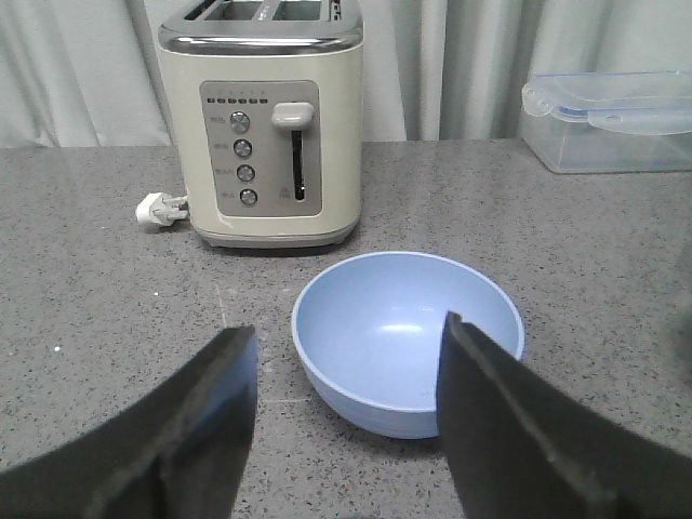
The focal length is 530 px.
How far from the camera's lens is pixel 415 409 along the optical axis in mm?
254

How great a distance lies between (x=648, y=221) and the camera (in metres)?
0.503

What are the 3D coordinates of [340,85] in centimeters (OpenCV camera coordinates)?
(-0.5, -10.7, 37.8)

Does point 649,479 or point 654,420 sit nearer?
point 649,479

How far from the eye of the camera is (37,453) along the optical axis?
29.9 cm

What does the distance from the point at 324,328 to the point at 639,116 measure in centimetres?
40.7

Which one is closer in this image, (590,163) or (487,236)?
(487,236)

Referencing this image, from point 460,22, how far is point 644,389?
0.453 meters

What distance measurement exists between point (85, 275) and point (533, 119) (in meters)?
0.487

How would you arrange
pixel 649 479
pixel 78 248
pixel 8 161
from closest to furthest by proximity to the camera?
1. pixel 649 479
2. pixel 78 248
3. pixel 8 161

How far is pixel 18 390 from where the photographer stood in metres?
0.336

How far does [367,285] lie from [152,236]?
0.748 feet

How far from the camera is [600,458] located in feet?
0.221

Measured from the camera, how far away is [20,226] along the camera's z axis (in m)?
0.501

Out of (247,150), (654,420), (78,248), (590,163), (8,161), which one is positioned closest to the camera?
(654,420)

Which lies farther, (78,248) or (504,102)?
(504,102)

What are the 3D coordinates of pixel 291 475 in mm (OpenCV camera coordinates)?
(-30, 129, 287)

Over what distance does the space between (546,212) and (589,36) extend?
265 mm

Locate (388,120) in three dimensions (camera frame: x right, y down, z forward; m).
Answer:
(0.052, -0.142, 0.656)

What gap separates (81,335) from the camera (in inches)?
14.84

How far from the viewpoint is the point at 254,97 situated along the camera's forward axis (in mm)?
373

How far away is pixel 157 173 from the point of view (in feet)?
1.948

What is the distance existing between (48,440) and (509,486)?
1.013 ft
